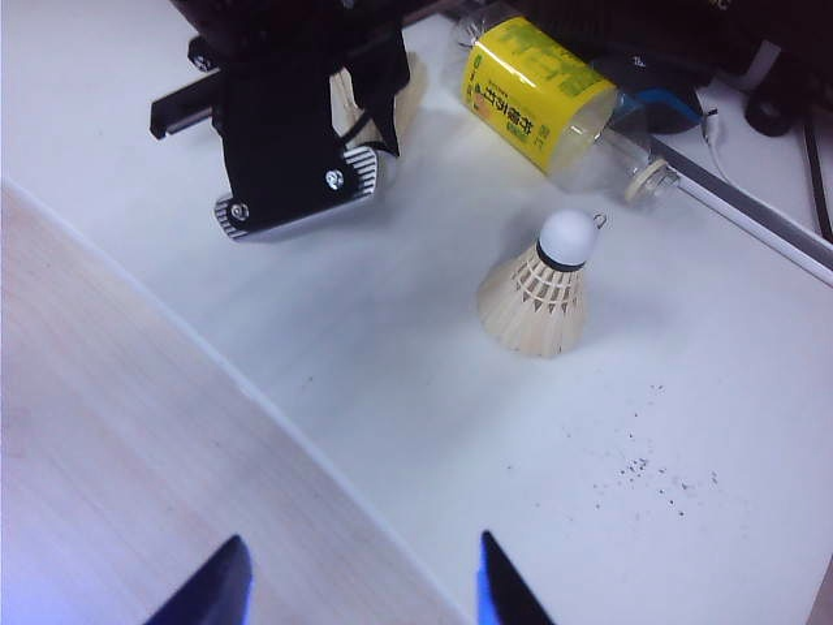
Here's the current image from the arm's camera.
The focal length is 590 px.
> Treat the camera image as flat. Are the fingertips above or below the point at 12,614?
The fingertips appear above the point at 12,614 in the camera image.
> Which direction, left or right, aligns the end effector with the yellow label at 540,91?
Right, that's it.
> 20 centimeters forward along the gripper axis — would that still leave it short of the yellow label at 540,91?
yes
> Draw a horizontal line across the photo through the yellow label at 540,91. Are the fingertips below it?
Yes.
